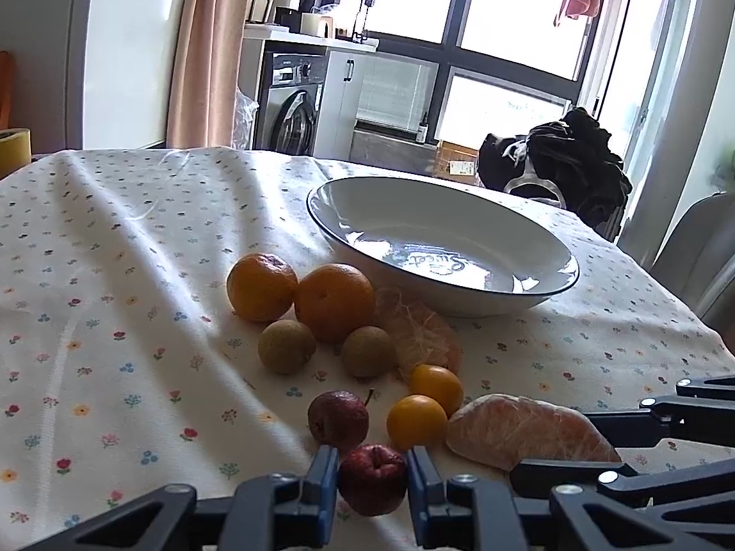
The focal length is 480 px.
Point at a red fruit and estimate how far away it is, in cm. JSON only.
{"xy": [374, 473], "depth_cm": 13.3}
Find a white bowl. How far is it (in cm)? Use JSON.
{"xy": [467, 253], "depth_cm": 39.1}
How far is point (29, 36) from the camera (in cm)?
68.6
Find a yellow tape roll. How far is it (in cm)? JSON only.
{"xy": [0, 152], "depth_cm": 37.1}
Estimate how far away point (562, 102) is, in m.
2.445
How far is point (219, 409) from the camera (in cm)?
19.8
